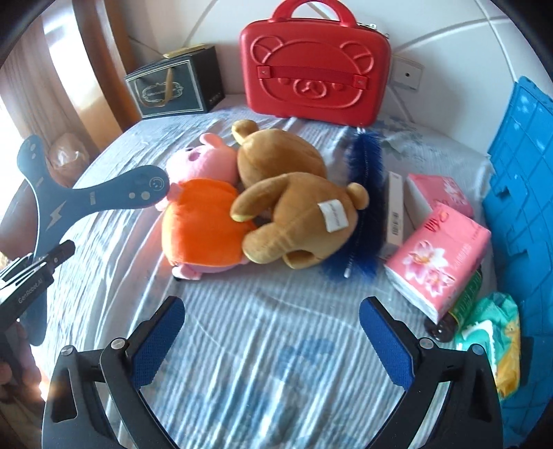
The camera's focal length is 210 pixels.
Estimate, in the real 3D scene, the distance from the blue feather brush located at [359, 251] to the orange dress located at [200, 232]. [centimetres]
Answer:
about 16.9 centimetres
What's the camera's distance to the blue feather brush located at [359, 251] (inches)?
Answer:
about 8.8 inches
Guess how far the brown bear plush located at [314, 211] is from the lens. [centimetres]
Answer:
about 16.1 centimetres
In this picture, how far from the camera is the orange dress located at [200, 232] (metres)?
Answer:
about 0.194 metres
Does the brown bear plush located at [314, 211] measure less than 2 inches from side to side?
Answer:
no
